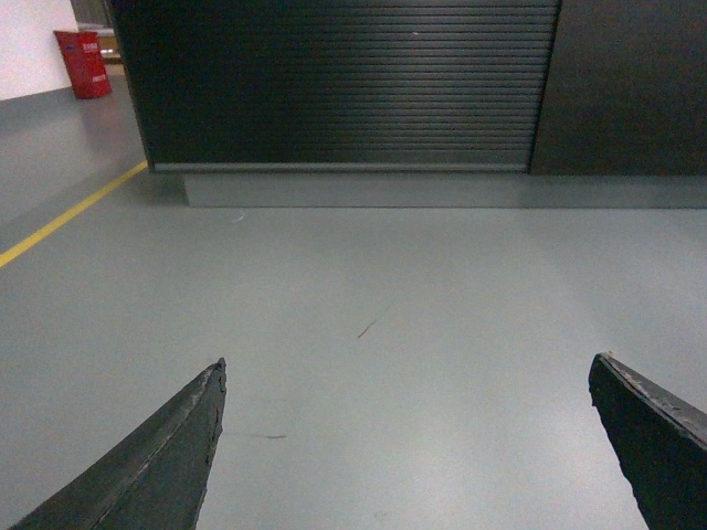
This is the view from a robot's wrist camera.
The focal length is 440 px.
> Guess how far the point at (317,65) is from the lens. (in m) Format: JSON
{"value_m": 1.419}
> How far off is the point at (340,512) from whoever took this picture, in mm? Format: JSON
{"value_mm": 667}
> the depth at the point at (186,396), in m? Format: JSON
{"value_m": 0.086}
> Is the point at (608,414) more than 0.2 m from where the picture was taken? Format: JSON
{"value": false}
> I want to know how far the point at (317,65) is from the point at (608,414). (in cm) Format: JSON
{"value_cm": 151.1}
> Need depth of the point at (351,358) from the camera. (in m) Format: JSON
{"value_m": 0.968}
